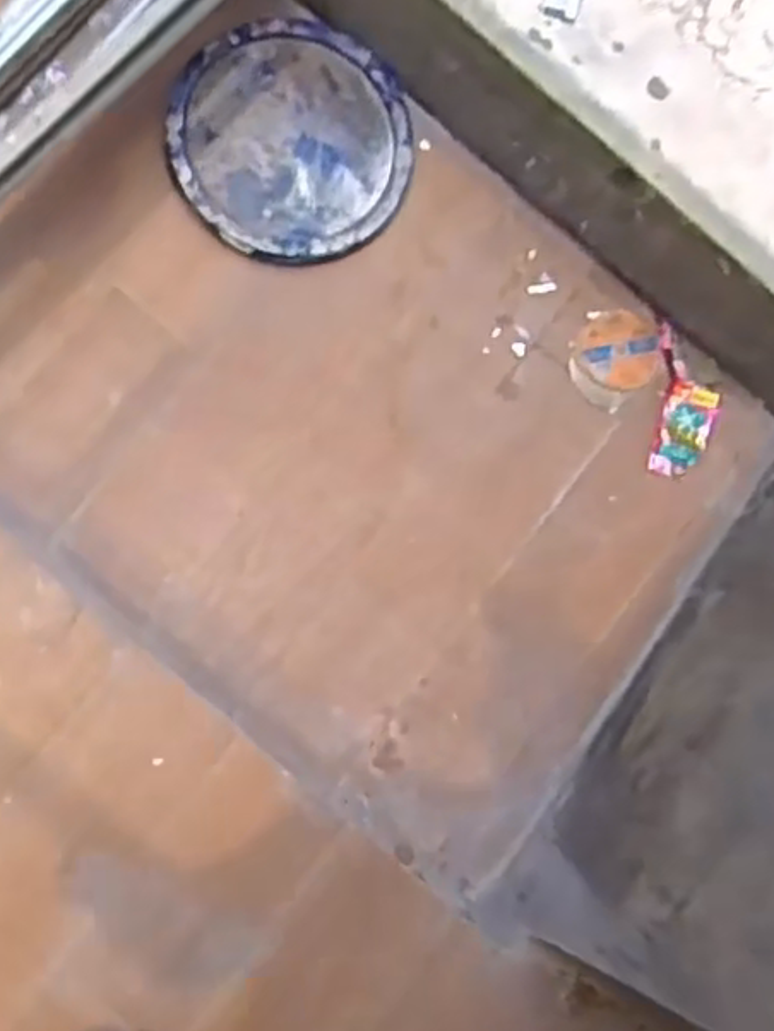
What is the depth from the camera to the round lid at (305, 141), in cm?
132.0
